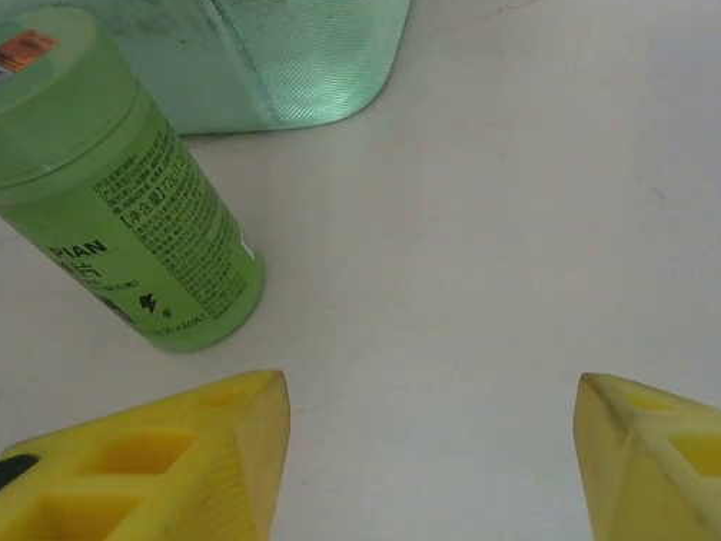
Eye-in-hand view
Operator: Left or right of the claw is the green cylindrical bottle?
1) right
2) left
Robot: 2) left
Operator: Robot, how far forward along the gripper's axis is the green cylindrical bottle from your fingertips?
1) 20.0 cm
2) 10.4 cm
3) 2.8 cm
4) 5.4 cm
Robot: 4) 5.4 cm
